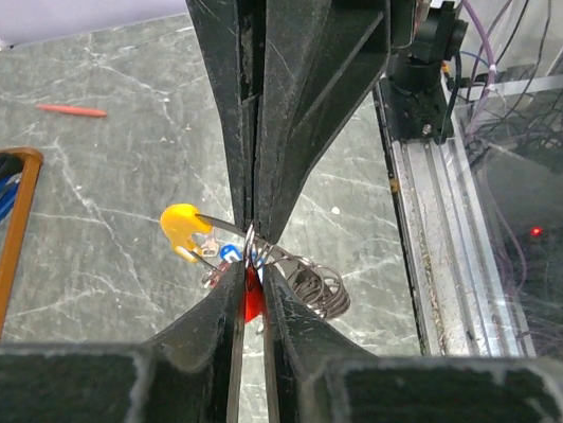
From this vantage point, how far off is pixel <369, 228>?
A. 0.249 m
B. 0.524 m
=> B.
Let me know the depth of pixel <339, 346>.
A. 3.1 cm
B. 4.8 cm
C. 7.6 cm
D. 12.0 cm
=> C.
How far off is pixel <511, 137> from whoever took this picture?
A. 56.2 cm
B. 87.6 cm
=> A.
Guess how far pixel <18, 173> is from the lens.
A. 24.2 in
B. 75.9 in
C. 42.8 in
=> A.
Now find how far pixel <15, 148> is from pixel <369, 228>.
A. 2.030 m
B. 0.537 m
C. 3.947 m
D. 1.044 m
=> B.
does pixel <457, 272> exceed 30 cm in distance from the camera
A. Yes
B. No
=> A.
